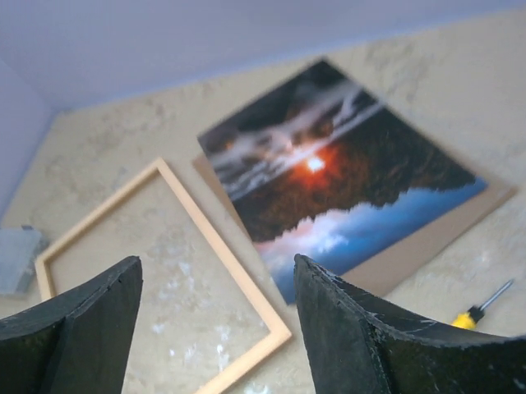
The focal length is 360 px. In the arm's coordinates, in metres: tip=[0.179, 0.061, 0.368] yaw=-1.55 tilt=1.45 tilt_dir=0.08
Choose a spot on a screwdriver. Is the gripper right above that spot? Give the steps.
Screwdriver: at (467, 319)
Going straight down, the gripper lands at: (346, 385)
Error right in the picture ≈ 0.139 m
Error up in the picture ≈ 0.052 m
Picture right, in the arm's axes = (cos(yaw), sin(yaw)) = (cos(-1.55), sin(-1.55)) = (0.021, -1.000)
Picture up, in the arm's axes = (-sin(yaw), cos(yaw)) = (1.000, 0.021)
Move = error right × picture right + error up × picture up = 0.139 × (0.021, -1.000) + 0.052 × (1.000, 0.021) = (0.055, -0.138) m
New position = tip + move = (0.179, 0.061) + (0.055, -0.138) = (0.234, -0.077) m
Distance to move = √(0.055² + (-0.138)²) = 0.149 m
Lined up (within 0.02 m)? 0.149 ≥ 0.02, so no
